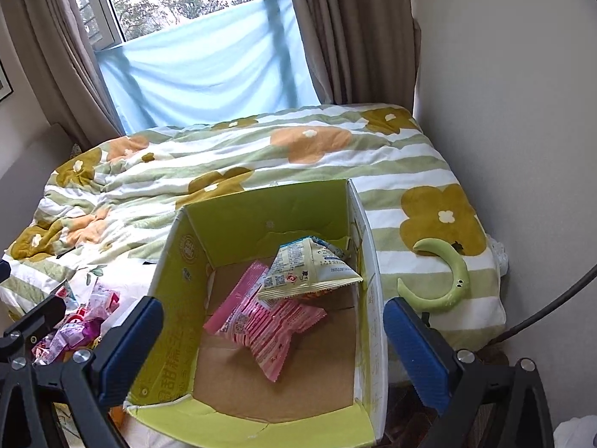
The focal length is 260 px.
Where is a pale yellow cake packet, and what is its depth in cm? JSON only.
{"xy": [305, 266], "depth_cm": 29.2}
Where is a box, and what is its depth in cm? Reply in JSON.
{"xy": [201, 389], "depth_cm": 29.7}
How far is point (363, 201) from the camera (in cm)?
71.2
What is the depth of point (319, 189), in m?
0.345
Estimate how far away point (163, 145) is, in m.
1.123
